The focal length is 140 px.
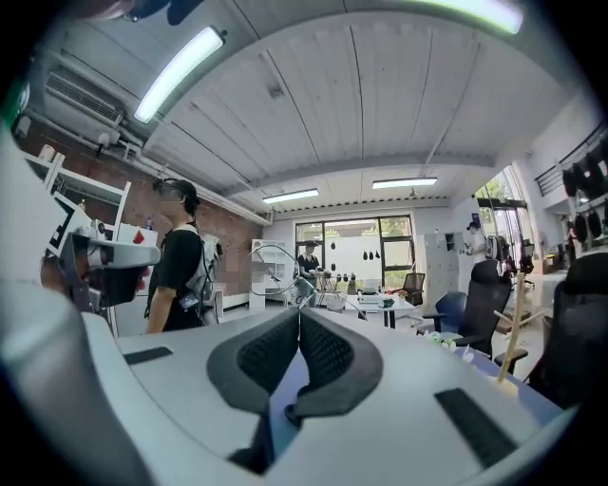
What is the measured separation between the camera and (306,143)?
74.80 inches

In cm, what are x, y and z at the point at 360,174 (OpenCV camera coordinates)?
(116.7, -128.0, 257.3)

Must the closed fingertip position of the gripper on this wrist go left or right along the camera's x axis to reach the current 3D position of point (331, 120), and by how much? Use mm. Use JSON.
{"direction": "right", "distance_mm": 380}

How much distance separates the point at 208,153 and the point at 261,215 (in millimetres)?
2914

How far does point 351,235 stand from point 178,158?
458.5 centimetres

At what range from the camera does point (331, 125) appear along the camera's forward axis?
1.563 meters

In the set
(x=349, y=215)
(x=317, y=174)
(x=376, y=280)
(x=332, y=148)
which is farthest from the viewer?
(x=349, y=215)

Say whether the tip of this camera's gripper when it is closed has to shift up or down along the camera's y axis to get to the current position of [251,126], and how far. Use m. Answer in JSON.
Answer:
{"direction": "up", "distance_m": 1.542}

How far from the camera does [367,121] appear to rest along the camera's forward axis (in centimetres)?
141.9

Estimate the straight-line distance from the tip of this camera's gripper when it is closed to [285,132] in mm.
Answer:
2198

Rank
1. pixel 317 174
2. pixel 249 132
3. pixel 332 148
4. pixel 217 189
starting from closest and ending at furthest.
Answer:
pixel 249 132, pixel 332 148, pixel 317 174, pixel 217 189

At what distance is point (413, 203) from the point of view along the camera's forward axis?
10.963 feet

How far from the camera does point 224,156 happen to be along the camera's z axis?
2.063 meters

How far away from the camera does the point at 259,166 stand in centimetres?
240.2

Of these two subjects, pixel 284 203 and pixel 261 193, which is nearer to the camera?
pixel 261 193

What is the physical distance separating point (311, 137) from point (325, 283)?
3404 millimetres

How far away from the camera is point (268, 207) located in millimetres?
4259

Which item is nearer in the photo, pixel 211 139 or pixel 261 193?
pixel 211 139

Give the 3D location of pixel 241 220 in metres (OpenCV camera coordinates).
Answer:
(-1.746, -0.540, 4.027)

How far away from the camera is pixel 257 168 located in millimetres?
2458

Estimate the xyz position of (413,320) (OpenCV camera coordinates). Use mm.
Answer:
(2283, 1655, 2245)

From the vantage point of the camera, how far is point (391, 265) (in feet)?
12.075

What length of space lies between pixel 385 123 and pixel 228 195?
130.13 inches

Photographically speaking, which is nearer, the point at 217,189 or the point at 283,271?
the point at 217,189

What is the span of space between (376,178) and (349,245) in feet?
6.879

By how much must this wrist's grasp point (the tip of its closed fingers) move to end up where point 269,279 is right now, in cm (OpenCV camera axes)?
(-85.9, 104.9, 366.6)

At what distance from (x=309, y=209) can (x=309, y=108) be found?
306.2 centimetres
